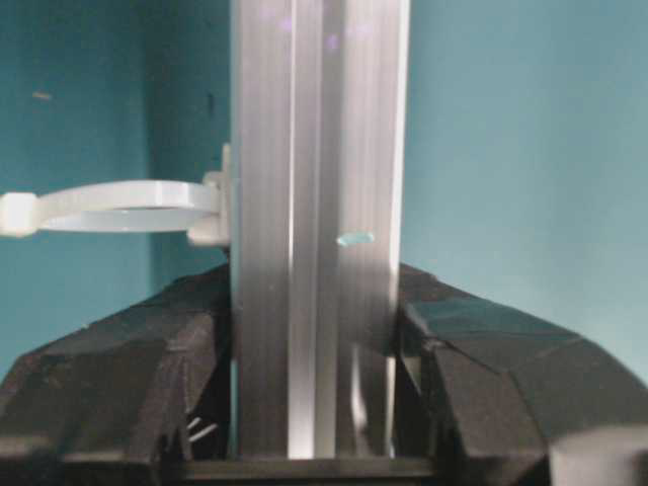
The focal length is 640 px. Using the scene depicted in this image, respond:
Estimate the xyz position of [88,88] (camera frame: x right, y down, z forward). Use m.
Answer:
(-0.069, -0.047, 0.199)

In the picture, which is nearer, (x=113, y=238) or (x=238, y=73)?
(x=238, y=73)

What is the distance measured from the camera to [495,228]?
0.21 meters

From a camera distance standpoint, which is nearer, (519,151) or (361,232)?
(361,232)

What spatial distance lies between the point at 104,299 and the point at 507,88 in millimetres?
147

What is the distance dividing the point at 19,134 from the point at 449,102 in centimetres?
13.5

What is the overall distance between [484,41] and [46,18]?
0.13m

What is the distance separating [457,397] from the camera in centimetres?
7.0

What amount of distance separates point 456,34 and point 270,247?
12.1cm

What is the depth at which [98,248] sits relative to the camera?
0.687 ft

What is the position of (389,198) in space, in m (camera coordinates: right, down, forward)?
(0.013, -0.007, 0.109)

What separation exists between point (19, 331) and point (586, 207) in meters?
0.19

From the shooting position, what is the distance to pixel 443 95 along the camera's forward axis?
0.20 m

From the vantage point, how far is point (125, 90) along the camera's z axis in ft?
0.66

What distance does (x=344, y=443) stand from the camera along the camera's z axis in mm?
116

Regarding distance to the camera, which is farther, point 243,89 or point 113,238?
point 113,238

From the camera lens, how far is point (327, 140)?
107 millimetres

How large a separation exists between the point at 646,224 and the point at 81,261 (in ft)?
0.61

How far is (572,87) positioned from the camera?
7.95 inches

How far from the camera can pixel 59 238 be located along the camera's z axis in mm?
208

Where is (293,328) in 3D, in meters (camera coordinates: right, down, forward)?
(-0.003, 0.016, 0.112)
